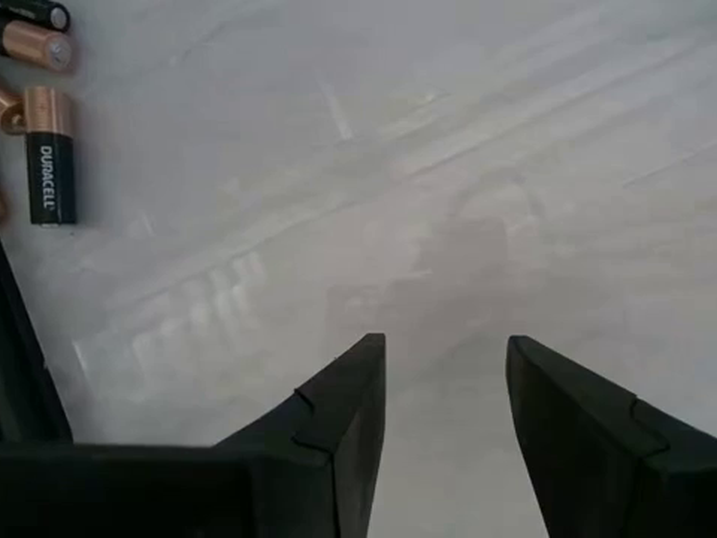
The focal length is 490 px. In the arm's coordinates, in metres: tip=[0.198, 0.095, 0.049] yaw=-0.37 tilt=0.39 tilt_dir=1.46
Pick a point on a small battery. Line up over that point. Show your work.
Small battery: pixel (50, 151)
Spot straight below the gripper: (436, 334)
Gap right in the image ~ -0.138 m
Gap up in the image ~ 0.066 m
Image right, in the arm's axes = (cos(yaw), sin(yaw)) = (cos(-0.37), sin(-0.37)) = (0.932, -0.362)
Image up, in the arm's axes = (-sin(yaw), cos(yaw)) = (0.362, 0.932)
Move = gap right * image right + gap up * image up = -0.138 * (0.932, -0.362) + 0.066 * (0.362, 0.932) = (-0.105, 0.111) m
Goal = tip + move = (0.198, 0.095) + (-0.105, 0.111) = (0.093, 0.206) m
Distance to move = sqrt((-0.105)**2 + 0.111**2) = 0.153 m
Already lined up (within 0.02 m)? 0.153 >= 0.02, so no
